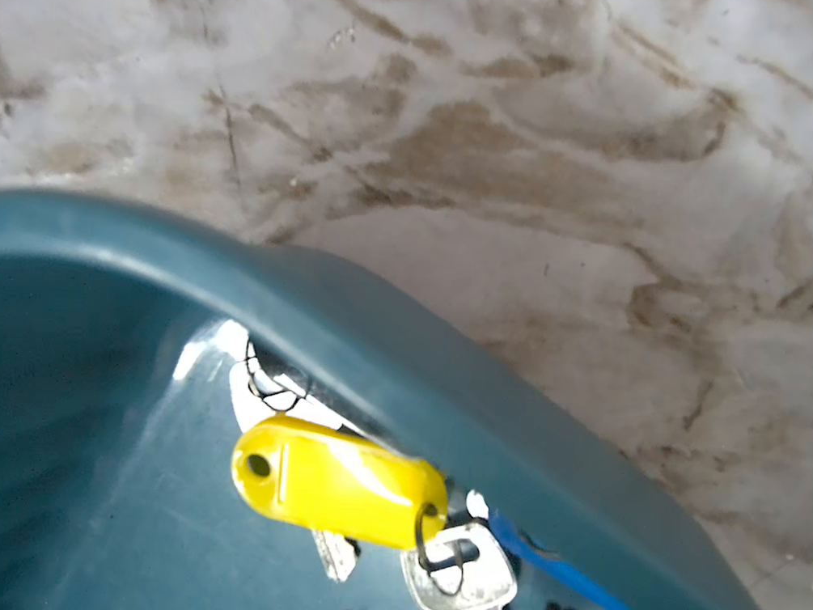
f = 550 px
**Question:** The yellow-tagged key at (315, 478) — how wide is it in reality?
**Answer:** 0.021 m

